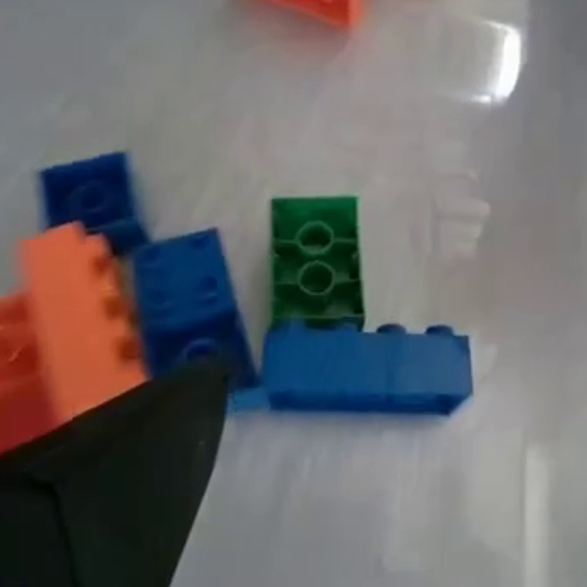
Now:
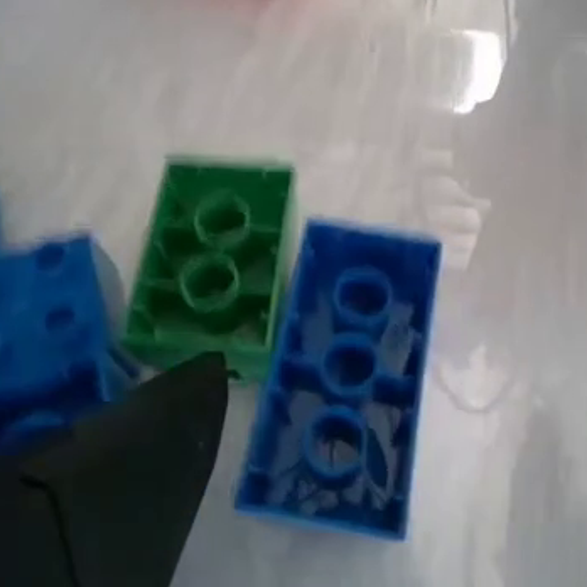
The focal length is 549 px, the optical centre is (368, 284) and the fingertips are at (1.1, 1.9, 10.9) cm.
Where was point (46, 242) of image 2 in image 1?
[195, 233]
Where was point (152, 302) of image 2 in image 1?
[282, 294]
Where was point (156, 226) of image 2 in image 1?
[272, 243]
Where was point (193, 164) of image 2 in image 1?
[289, 202]
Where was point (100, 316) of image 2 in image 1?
[235, 284]
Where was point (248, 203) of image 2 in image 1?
[331, 226]
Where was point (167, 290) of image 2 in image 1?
[290, 285]
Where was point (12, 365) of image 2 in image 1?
[181, 310]
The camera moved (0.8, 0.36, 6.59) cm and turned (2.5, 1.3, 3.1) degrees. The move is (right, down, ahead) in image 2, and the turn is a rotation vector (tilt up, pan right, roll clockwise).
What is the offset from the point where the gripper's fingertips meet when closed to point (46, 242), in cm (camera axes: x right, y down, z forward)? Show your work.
Same point in image 1: (195, 233)
Lens distortion: small
Without the rotation = (195, 233) rotated by (-2.5, -1.3, -3.1) degrees = (180, 267)
Parallax in x = 180 - 46 = 134 px
Pixels from centre = 180 - 368 = -188 px
Depth = (focal length * move right - pixels from centre * move ahead) / parallax = (549 * 0.8 - (-188) * 6.59) / 134 = (439.2 - (-1238.92)) / 134 = 1678.12 / 134 = 12.5 cm
Right of the camera = (x - centre x) * depth / focal length = (46 - 368) * 12.5 / 549 = -7.3 cm
Down from the camera = (y - centre y) * depth / focal length = (242 - 284) * 12.5 / 549 = -1.0 cm
From the fingertips = (right, down, depth) - fingertips = (-7.3, -1.0, 12.5) - (1.1, 1.9, 10.9) = (-8.4, -2.9, 1.6) cm
Between the fingers? no
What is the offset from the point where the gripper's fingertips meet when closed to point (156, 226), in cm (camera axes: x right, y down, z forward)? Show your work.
Same point in image 1: (272, 243)
Lens distortion: small
Without the rotation = (272, 243) rotated by (-2.5, -1.3, -3.1) degrees = (258, 272)
Parallax in x = 258 - 156 = 102 px
Pixels from centre = 258 - 368 = -110 px
Depth = (focal length * move right - pixels from centre * move ahead) / parallax = (549 * 0.8 - (-110) * 6.59) / 102 = (439.2 - (-724.9)) / 102 = 1164.1 / 102 = 11.4 cm
Right of the camera = (x - centre x) * depth / focal length = (156 - 368) * 11.4 / 549 = -4.4 cm
Down from the camera = (y - centre y) * depth / focal length = (226 - 284) * 11.4 / 549 = -1.2 cm
From the fingertips = (right, down, depth) - fingertips = (-4.4, -1.2, 11.4) - (1.1, 1.9, 10.9) = (-5.5, -3.1, 0.5) cm
Between the fingers? no
